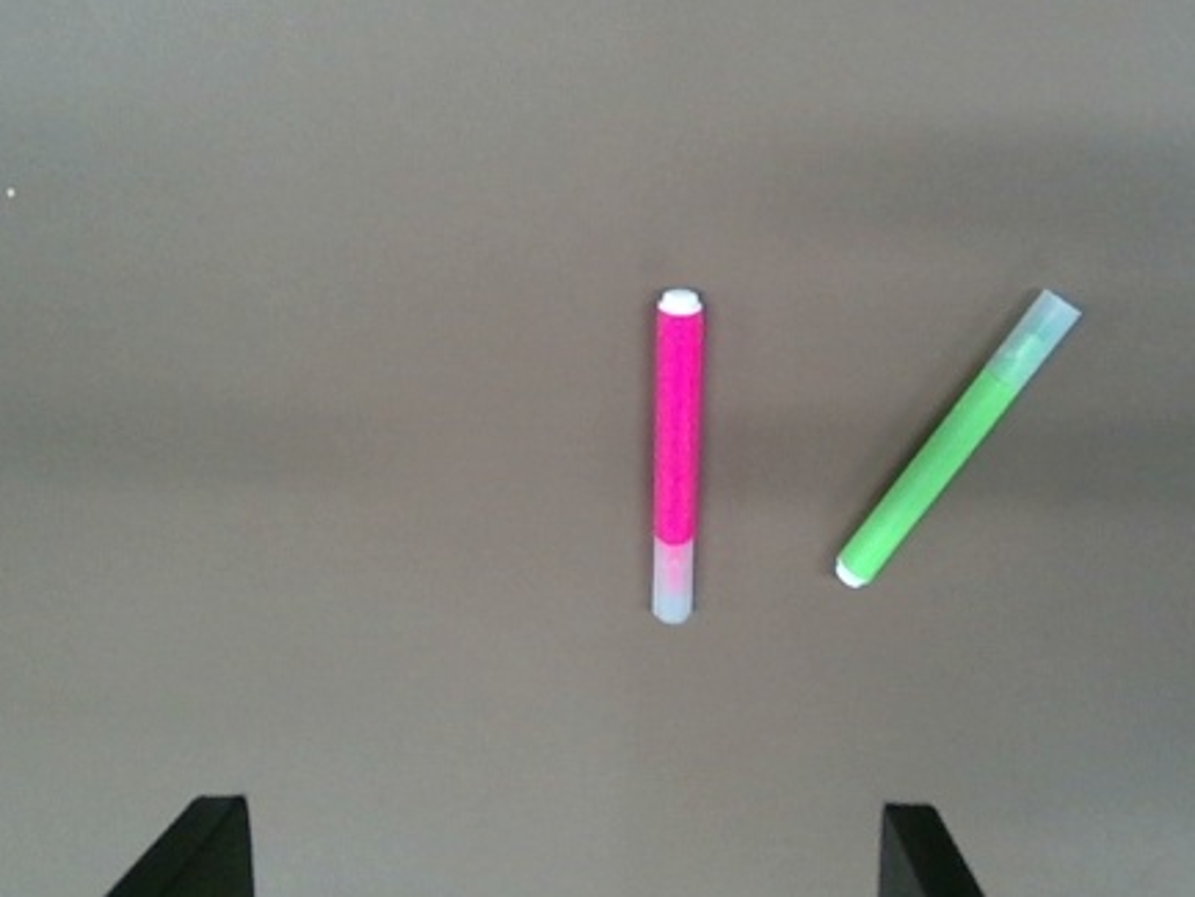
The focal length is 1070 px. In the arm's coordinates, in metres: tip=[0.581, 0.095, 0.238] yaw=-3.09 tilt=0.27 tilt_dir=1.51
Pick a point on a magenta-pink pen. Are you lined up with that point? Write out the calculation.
Magenta-pink pen: pixel (680, 459)
Spot straight below the gripper: (633, 355)
Gap right in the image ~ 0.017 m
Gap up in the image ~ -0.037 m
Image right, in the arm's axes = (cos(yaw), sin(yaw)) = (cos(-3.09), sin(-3.09)) = (-0.999, -0.052)
Image up, in the arm's axes = (-sin(yaw), cos(yaw)) = (0.052, -0.999)
Move = gap right * image right + gap up * image up = 0.017 * (-0.999, -0.052) + (-0.037) * (0.052, -0.999) = (-0.019, 0.036) m
New position = tip + move = (0.581, 0.095) + (-0.019, 0.036) = (0.562, 0.131) m
Distance to move = sqrt((-0.019)**2 + 0.036**2) = 0.041 m
Lined up (within 0.02 m)? 0.041 >= 0.02, so no
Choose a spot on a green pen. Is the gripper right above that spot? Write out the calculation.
Green pen: pixel (956, 448)
Spot straight below the gripper: (633, 355)
Gap right in the image ~ 0.117 m
Gap up in the image ~ -0.033 m
Image right, in the arm's axes = (cos(yaw), sin(yaw)) = (cos(-3.09), sin(-3.09)) = (-0.999, -0.052)
Image up, in the arm's axes = (-sin(yaw), cos(yaw)) = (0.052, -0.999)
Move = gap right * image right + gap up * image up = 0.117 * (-0.999, -0.052) + (-0.033) * (0.052, -0.999) = (-0.119, 0.027) m
New position = tip + move = (0.581, 0.095) + (-0.119, 0.027) = (0.462, 0.122) m
Distance to move = sqrt((-0.119)**2 + 0.027**2) = 0.122 m
Lined up (within 0.02 m)? 0.122 >= 0.02, so no
